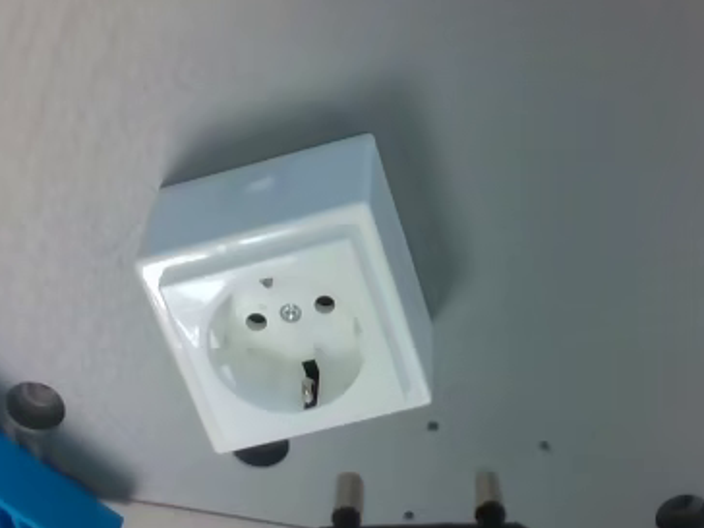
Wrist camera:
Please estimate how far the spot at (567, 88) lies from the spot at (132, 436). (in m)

Somewhere around 0.171 metres.

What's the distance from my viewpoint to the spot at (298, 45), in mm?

311 millimetres.

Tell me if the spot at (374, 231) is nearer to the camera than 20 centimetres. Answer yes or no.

No

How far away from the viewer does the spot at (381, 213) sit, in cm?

Close to 29.8 centimetres.

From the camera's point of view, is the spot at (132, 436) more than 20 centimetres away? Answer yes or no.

Yes

